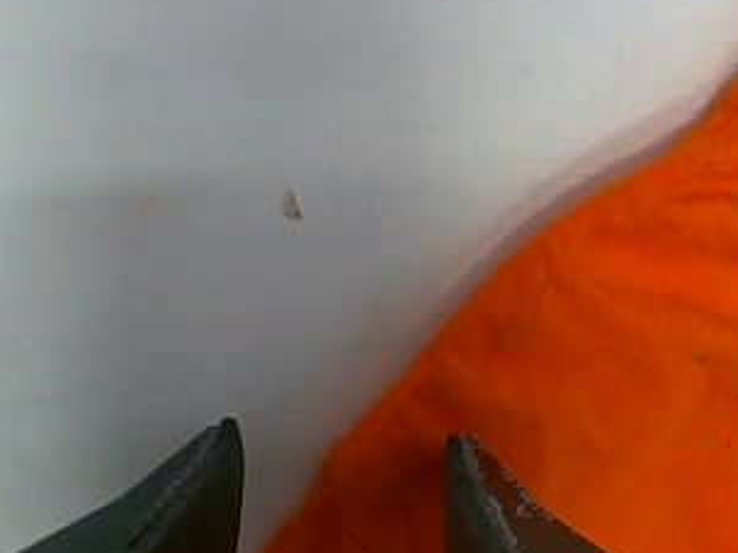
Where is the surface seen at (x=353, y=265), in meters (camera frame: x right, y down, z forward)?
(-0.002, -0.002, 0.151)

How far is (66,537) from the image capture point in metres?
0.097

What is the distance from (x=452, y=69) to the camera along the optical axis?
15.1 cm

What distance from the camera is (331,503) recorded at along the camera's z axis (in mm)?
156

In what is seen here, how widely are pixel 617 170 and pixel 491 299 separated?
0.033 meters

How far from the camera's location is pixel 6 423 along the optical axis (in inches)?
5.35

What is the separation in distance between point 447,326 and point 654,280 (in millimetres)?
38

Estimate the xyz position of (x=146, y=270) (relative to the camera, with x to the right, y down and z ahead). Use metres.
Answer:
(-0.032, -0.001, 0.139)

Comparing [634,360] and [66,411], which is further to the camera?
[634,360]

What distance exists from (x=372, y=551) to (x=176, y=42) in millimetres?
87

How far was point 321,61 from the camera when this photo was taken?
0.143 m

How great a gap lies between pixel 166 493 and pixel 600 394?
0.086 meters

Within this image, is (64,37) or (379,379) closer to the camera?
(64,37)

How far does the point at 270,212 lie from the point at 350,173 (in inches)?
0.55

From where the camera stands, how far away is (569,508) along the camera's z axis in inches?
6.73

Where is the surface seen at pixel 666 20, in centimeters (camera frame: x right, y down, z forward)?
(5.1, -4.4, 16.5)

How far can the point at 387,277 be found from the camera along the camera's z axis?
15.4 cm

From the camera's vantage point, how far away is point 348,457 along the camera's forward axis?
0.156 meters

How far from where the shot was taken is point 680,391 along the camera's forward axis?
0.174 m

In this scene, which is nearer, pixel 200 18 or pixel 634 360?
pixel 200 18
